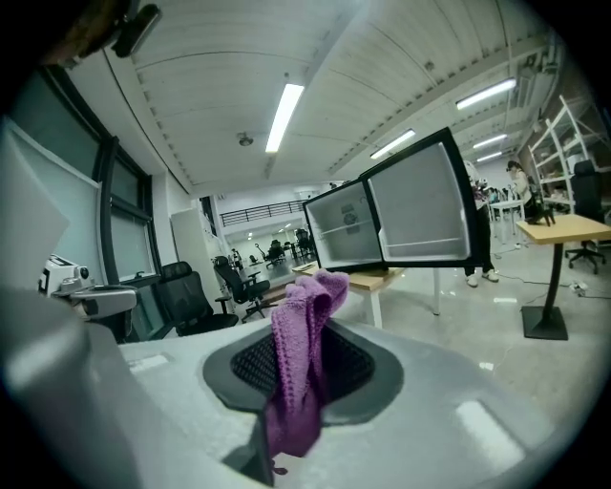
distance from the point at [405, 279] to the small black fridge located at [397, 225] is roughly 1.83 m
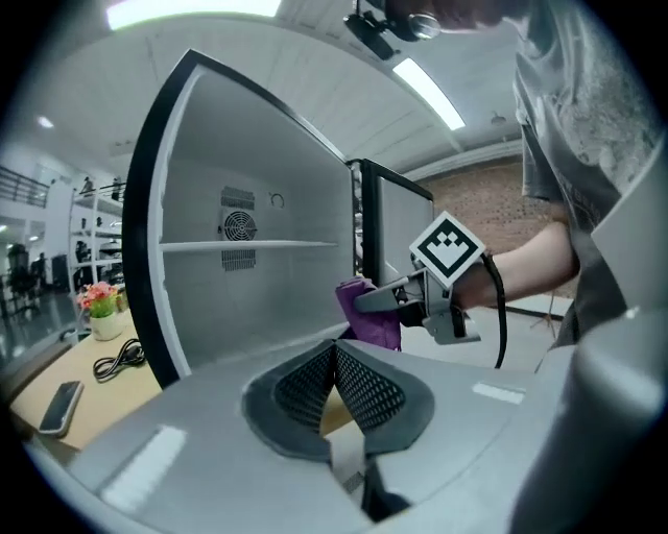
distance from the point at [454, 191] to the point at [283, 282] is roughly 3.28 m
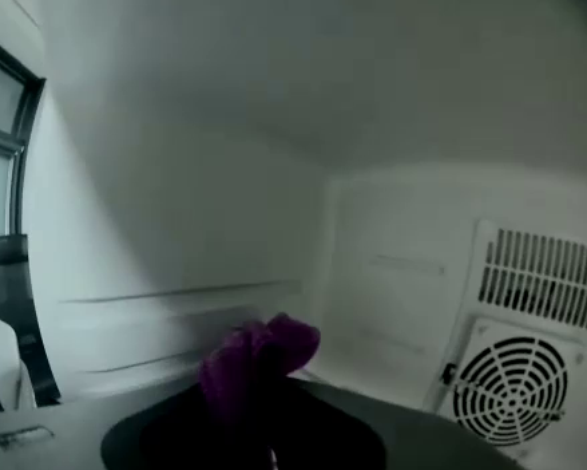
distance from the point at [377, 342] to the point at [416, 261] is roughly 0.07 m
